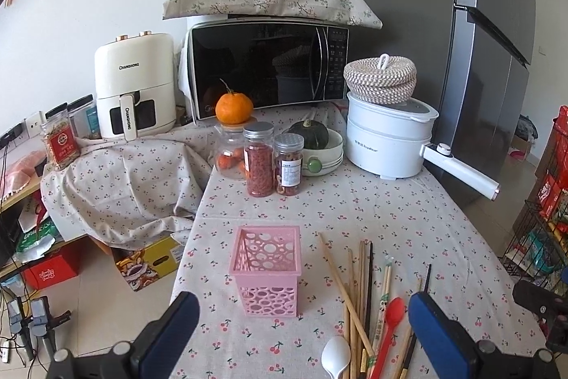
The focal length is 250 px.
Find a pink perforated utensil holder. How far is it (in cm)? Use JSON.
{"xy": [265, 262], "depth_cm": 33.8}
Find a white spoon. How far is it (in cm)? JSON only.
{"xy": [334, 359], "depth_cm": 25.8}
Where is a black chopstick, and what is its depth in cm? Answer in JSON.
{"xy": [407, 358], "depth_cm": 26.4}
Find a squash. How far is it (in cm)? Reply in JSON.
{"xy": [314, 131], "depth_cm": 54.6}
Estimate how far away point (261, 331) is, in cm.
29.9
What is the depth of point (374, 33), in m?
0.660
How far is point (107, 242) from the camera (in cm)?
55.4
